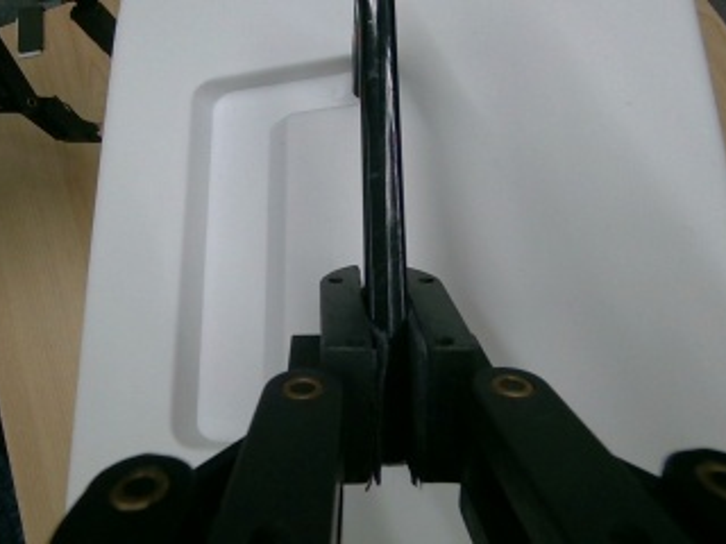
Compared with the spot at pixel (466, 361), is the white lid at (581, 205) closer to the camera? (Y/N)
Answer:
N
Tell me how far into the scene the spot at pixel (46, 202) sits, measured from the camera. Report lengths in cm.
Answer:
36 cm
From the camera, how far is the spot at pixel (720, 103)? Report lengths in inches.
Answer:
14 in
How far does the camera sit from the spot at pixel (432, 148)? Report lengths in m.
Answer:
0.13 m
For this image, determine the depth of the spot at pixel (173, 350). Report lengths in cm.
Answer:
12 cm
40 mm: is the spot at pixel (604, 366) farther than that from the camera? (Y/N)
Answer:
Y
